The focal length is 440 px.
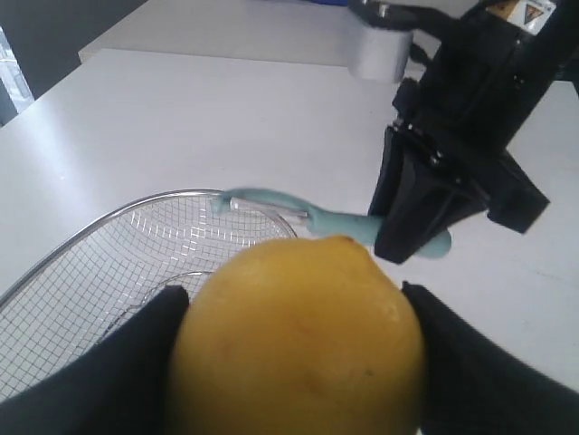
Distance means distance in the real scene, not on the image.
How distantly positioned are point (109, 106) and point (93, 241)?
13.67 inches

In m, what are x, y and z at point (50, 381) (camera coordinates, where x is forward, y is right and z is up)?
(0.074, -0.039, -0.030)

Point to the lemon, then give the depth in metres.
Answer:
[298,340], 0.082 metres

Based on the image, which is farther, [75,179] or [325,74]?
[325,74]

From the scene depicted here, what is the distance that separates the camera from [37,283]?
33.6 centimetres

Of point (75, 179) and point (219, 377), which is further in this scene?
point (75, 179)

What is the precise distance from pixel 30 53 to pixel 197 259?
0.848 m

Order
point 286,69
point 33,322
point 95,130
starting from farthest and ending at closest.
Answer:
point 286,69, point 95,130, point 33,322

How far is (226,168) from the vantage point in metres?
0.520

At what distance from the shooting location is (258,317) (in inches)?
3.34

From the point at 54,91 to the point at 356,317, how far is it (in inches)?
28.87

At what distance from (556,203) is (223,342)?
18.34 inches

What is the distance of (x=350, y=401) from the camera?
7.9 centimetres

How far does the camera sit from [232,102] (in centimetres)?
63.6

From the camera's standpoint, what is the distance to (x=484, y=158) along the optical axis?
0.210 meters

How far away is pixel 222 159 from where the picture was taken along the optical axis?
0.534m

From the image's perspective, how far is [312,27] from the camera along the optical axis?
2.804ft

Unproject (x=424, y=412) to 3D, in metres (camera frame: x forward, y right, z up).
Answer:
(0.097, 0.029, -0.046)
